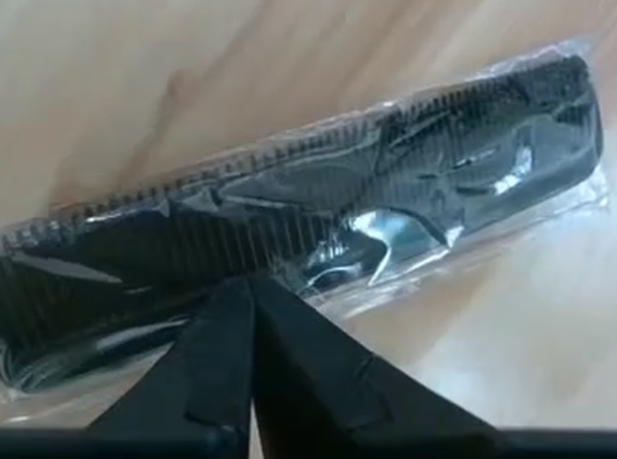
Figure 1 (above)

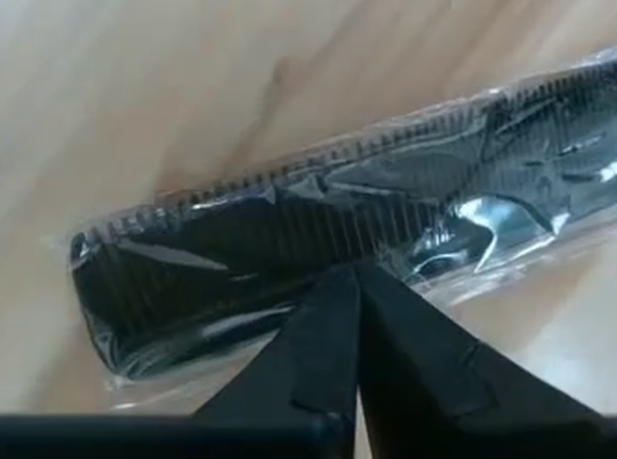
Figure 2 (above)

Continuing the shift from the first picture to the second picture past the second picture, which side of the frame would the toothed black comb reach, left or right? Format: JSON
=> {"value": "right"}
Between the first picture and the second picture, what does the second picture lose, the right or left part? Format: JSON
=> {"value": "right"}
